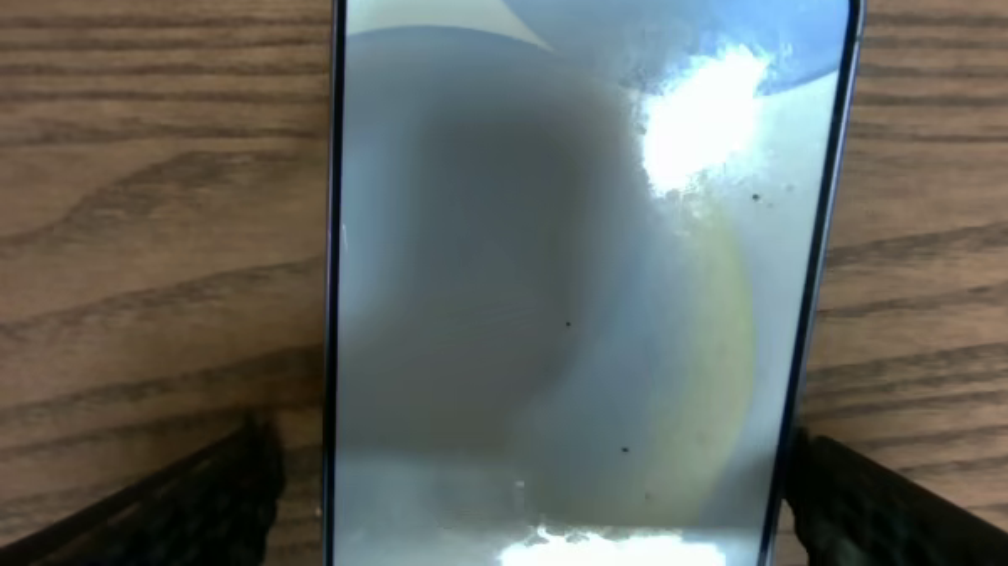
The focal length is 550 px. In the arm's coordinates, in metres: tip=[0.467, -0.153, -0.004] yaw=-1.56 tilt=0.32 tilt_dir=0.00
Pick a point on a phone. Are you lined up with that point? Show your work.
Phone: at (592, 104)
Spot straight below the gripper: (533, 457)
Gap right in the image ~ 0.008 m
Gap up in the image ~ 0.059 m
Image right, in the arm's axes = (cos(yaw), sin(yaw)) = (cos(-1.56), sin(-1.56)) = (0.011, -1.000)
Image up, in the arm's axes = (-sin(yaw), cos(yaw)) = (1.000, 0.011)
Move = gap right * image right + gap up * image up = 0.008 * (0.011, -1.000) + 0.059 * (1.000, 0.011) = (0.059, -0.007) m
Target = tip + move = (0.467, -0.153) + (0.059, -0.007) = (0.526, -0.160) m
Length of the move = sqrt(0.059**2 + (-0.007)**2) = 0.059 m
Lined up (within 0.02 m)? 0.059 >= 0.02, so no
